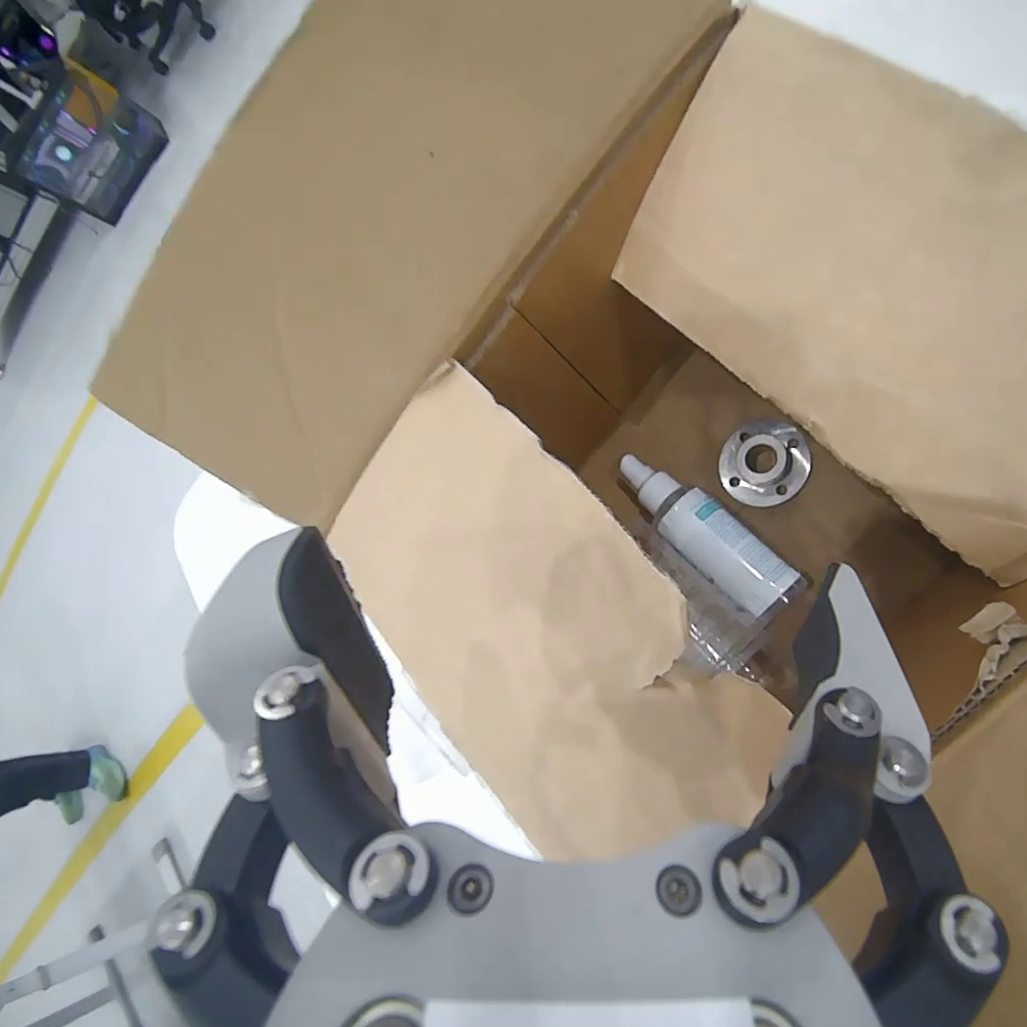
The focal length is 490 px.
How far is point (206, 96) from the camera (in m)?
1.80
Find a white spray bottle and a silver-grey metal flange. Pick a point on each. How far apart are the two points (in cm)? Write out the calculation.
White spray bottle: at (703, 526), depth ≈ 29.9 cm
Silver-grey metal flange: at (762, 461), depth ≈ 32.1 cm
Difference in the image plane ≈ 6.2 cm
Depth difference = 32.1 − 29.9 = 2.2 cm
Straight-line distance = √(difference in the image plane² + depth difference²) = √(6.2² + 2.2²) = 6.6 cm
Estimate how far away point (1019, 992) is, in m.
0.12
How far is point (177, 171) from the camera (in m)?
1.82
